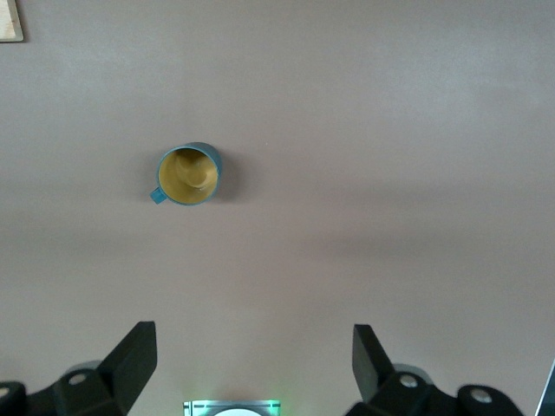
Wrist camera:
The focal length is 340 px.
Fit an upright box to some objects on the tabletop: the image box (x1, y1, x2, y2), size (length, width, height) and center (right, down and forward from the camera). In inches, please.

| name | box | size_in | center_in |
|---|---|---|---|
| blue mug | [150, 142, 222, 205] | [3.6, 3.5, 3.4] | [-5.1, -2.1, 19.7] |

